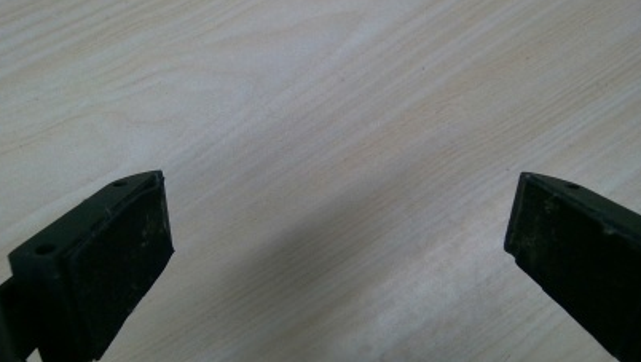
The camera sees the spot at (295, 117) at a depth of 16 cm.
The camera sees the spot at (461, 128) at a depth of 16 cm.
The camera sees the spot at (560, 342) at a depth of 15 cm.
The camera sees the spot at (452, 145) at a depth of 16 cm.
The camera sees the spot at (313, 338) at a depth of 14 cm.
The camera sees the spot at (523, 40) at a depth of 18 cm.
